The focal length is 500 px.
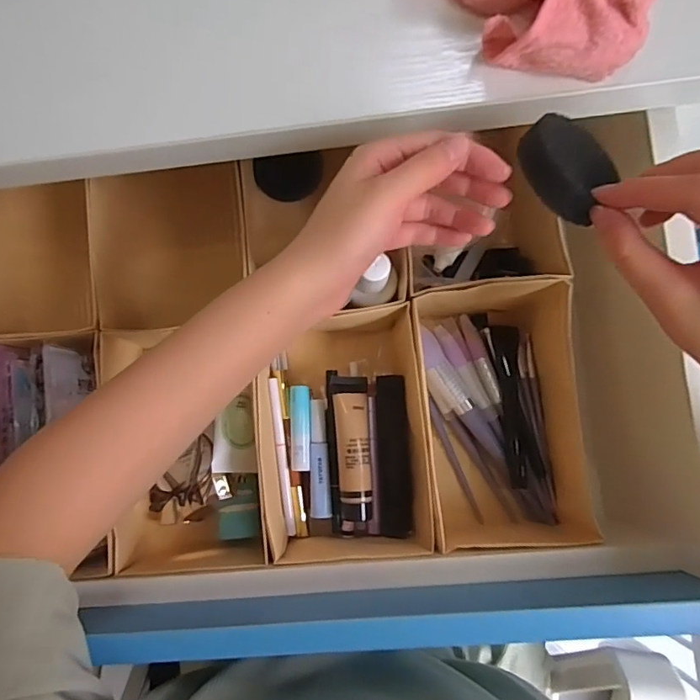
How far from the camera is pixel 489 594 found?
13.43 inches

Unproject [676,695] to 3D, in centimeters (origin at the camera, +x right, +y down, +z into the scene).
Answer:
(26.1, 28.3, 41.9)

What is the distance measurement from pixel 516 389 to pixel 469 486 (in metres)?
0.09

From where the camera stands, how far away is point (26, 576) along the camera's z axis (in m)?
0.20

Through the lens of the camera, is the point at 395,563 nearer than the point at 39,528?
No

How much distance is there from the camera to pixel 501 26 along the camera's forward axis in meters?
0.29

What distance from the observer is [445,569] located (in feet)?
1.11

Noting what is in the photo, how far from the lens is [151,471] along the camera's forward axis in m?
0.26

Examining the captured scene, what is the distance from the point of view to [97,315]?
351 mm

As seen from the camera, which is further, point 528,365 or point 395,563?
point 528,365

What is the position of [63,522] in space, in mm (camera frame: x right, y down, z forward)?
(-148, 89, 232)

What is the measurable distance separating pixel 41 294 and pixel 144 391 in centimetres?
29.0

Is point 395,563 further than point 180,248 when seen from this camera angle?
No

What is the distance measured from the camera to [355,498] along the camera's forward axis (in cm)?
37.6

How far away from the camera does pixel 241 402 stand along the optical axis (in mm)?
383

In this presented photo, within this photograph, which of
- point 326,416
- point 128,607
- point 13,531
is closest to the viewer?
point 13,531

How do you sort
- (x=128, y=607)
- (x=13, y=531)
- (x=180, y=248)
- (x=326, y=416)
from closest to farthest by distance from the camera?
(x=13, y=531), (x=128, y=607), (x=326, y=416), (x=180, y=248)

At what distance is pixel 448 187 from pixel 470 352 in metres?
0.17

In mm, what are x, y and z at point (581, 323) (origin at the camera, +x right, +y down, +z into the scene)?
(188, -19, 444)

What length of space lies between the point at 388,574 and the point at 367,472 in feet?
0.25

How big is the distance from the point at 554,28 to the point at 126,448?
306mm

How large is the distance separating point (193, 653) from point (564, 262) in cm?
35.9

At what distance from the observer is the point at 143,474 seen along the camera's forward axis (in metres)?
0.26
